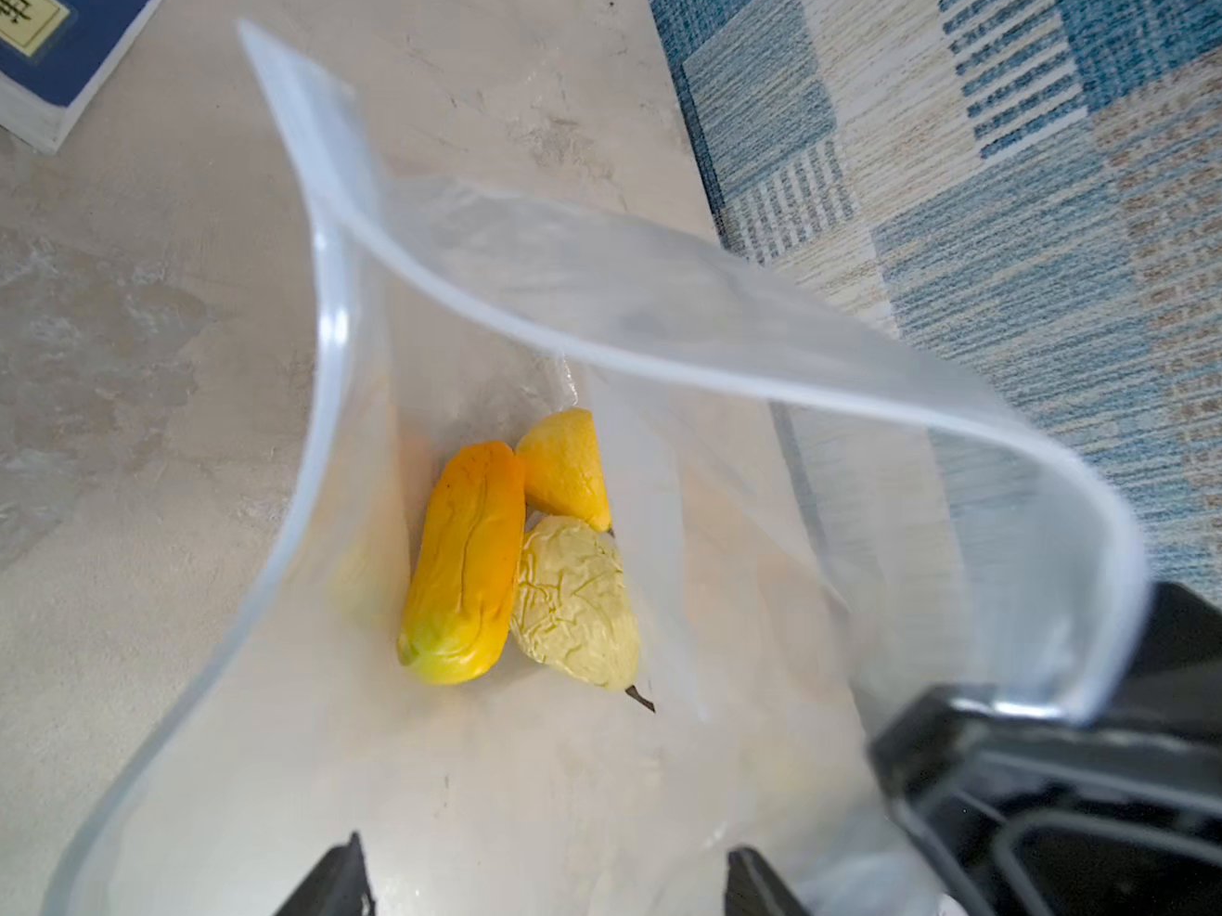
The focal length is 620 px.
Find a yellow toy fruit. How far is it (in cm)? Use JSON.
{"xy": [464, 579], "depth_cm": 25.3}
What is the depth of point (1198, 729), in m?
0.086
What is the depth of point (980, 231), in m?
0.476
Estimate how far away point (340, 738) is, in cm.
25.6
